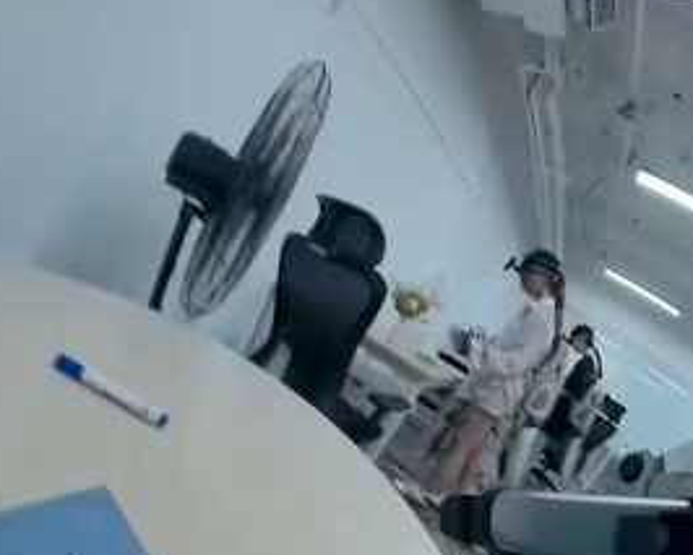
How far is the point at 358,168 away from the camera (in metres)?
2.437

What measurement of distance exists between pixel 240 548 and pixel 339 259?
3.655 ft

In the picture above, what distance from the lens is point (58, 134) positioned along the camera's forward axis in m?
1.115

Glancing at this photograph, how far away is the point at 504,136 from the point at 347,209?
10.367 feet

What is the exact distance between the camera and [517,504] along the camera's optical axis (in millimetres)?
146

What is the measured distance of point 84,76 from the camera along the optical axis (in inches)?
44.12

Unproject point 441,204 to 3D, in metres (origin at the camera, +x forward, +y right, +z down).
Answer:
(3.459, 0.797, -0.624)

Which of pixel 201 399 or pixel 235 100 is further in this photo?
pixel 235 100

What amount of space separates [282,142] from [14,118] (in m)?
0.881

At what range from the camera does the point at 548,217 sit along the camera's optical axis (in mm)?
4904

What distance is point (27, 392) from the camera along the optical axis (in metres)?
0.291

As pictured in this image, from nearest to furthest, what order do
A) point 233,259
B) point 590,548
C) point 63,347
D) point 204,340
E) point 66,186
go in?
point 590,548 → point 63,347 → point 204,340 → point 233,259 → point 66,186

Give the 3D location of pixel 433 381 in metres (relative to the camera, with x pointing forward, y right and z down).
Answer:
(1.851, 0.428, 0.481)

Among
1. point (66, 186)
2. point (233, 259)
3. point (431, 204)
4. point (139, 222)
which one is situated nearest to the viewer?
point (233, 259)

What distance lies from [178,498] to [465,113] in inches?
132.27

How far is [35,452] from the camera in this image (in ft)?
0.746

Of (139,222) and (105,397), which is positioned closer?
(105,397)

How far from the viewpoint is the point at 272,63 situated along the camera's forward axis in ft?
5.556

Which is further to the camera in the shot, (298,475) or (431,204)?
(431,204)

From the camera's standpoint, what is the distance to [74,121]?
114.3 cm

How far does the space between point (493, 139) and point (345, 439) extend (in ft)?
12.224

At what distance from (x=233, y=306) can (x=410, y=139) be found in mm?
1619

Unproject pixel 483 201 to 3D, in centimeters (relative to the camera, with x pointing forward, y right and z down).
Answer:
(415.5, 138.5, -79.6)
